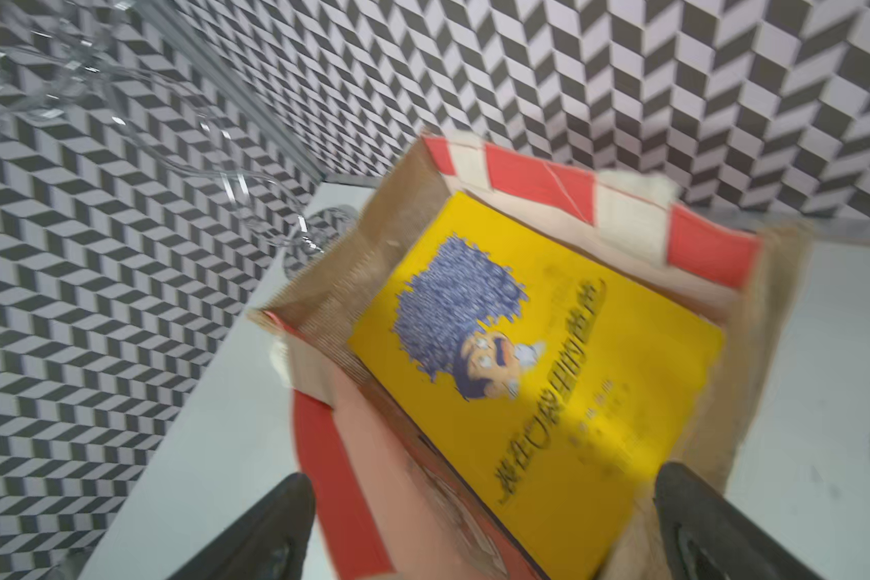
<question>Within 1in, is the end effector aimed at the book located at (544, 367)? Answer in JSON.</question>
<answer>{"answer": false}</answer>
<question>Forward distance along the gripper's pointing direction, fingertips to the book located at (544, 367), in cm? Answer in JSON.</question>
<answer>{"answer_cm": 10.3}</answer>
